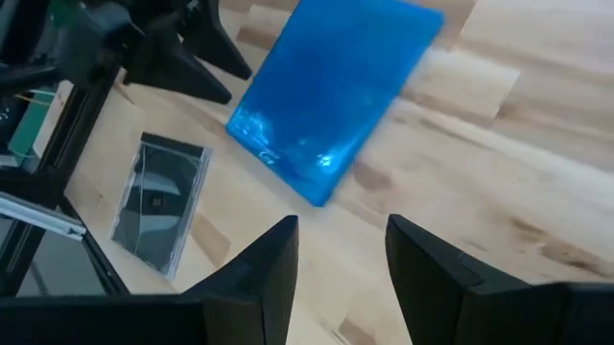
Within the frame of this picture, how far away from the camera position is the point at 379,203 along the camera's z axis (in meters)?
0.232

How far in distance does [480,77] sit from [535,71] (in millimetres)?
32

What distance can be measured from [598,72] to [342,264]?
0.661 feet

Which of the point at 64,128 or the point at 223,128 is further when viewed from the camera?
the point at 64,128

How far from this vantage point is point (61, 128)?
1.600ft

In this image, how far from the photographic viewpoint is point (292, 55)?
0.296 m

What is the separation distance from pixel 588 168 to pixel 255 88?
10.47 inches

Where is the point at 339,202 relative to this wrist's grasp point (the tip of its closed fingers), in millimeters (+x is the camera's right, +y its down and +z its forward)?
(11, 5, 139)

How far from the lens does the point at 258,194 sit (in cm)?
29.1

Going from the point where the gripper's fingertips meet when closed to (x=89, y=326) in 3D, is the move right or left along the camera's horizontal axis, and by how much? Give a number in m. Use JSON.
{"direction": "left", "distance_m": 0.036}

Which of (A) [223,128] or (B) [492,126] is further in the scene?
(A) [223,128]

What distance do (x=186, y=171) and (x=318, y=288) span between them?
196 millimetres

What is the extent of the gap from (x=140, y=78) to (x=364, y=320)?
9.65 inches

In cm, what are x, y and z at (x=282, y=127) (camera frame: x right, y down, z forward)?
(-2.7, -4.1, 28.5)

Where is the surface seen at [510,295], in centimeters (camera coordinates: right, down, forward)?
(3.1, 1.9, 4.7)

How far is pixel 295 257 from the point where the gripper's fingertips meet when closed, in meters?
0.024

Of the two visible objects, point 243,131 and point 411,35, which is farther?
point 243,131

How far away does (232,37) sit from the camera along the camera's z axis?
0.352 metres

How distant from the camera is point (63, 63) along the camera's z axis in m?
0.191

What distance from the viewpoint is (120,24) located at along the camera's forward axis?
188 millimetres

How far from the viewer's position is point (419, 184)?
219 millimetres

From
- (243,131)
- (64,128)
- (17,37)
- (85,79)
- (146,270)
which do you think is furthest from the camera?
(17,37)

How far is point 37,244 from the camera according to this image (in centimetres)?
49.5

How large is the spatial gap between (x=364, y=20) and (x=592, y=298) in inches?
10.62

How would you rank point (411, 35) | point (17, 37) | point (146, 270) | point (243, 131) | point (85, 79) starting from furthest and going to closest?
point (17, 37)
point (146, 270)
point (243, 131)
point (411, 35)
point (85, 79)

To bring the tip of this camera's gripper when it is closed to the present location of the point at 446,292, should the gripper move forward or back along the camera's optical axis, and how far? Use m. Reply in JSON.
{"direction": "back", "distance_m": 0.044}

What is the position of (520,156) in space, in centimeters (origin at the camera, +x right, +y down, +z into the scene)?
(13.0, -1.0, 19.2)
